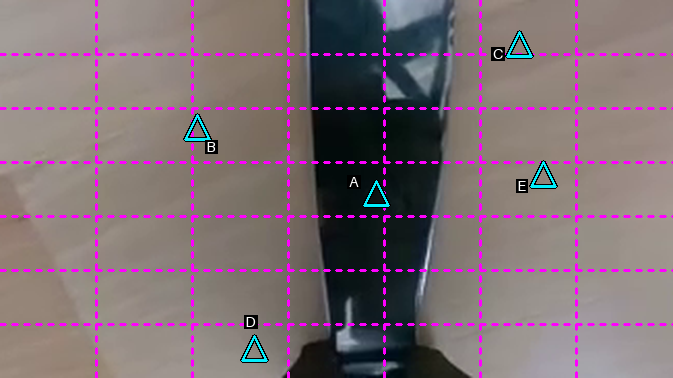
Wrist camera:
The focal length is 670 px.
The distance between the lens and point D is 104 mm.
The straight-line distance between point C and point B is 44 mm.
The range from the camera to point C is 92 mm.
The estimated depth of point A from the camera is 91 mm.
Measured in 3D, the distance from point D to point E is 51 mm.
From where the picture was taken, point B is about 93 mm away.
